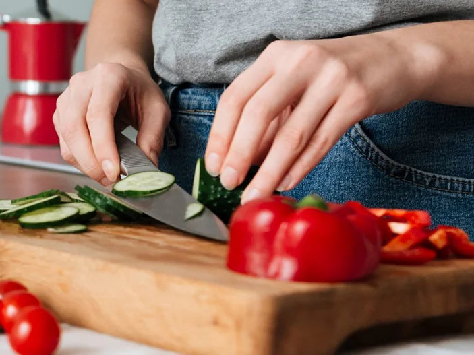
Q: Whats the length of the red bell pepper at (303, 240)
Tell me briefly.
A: 84 millimeters, roughly.
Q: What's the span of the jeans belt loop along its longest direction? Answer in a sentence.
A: That's around 52 millimeters.
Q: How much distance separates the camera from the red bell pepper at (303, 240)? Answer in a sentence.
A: It's about 753 millimeters away.
